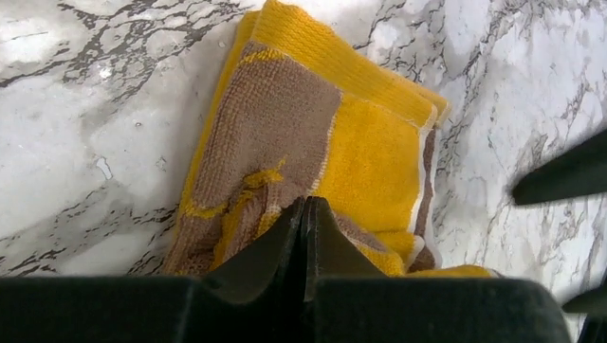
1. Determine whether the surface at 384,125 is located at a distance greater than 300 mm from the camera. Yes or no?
no
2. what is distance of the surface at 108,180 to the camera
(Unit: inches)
5.0 in
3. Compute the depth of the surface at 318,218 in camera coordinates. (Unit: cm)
11.9 cm
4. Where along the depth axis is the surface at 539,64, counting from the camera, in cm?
33.9 cm
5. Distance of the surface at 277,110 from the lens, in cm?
14.7 cm
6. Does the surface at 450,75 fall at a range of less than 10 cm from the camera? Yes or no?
no
